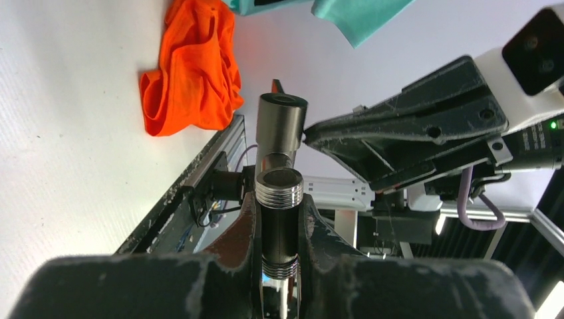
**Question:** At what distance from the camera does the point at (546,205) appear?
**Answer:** Roughly 2.162 meters

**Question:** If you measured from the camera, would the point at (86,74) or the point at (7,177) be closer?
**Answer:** The point at (7,177)

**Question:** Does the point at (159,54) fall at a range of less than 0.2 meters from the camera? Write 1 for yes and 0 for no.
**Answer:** 0

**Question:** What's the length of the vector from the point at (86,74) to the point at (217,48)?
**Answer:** Roughly 0.246 meters

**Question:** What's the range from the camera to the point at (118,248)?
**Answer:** Roughly 0.335 meters

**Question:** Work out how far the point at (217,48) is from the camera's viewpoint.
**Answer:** Roughly 0.485 meters

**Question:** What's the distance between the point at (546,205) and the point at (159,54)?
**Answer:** Roughly 2.824 meters

